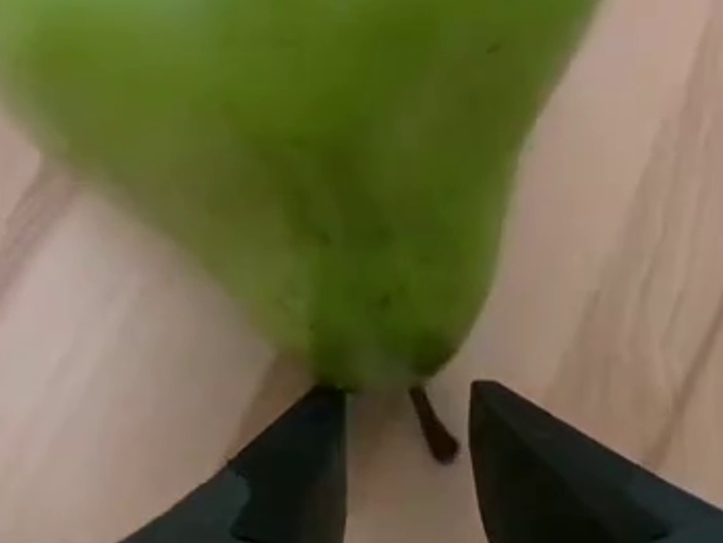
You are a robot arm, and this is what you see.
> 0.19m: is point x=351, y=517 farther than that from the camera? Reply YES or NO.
NO
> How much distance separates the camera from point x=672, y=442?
around 0.12m
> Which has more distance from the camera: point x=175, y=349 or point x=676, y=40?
point x=676, y=40
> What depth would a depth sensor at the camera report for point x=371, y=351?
around 0.09m
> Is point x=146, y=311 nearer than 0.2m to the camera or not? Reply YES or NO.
YES
